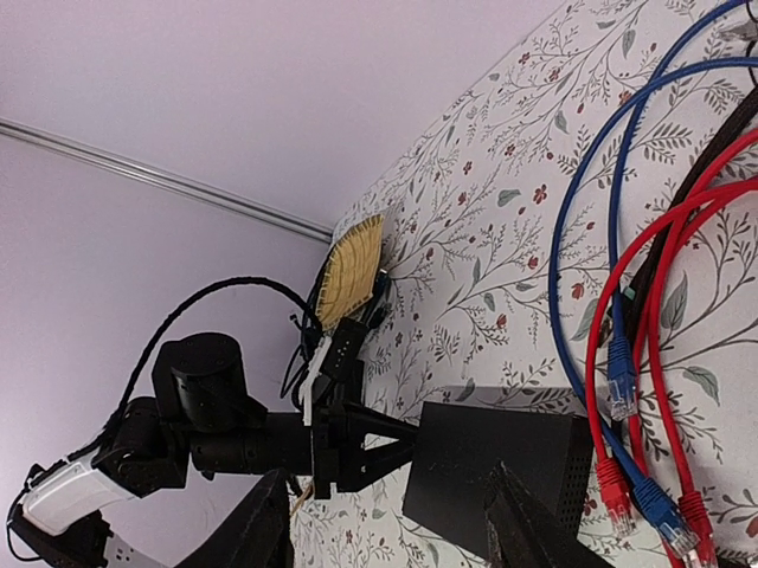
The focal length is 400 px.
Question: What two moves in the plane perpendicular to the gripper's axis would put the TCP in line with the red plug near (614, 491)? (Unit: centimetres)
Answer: Right 11.6 centimetres / down 7.7 centimetres

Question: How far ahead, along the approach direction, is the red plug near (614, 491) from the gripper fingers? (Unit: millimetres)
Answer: Approx. 39 millimetres

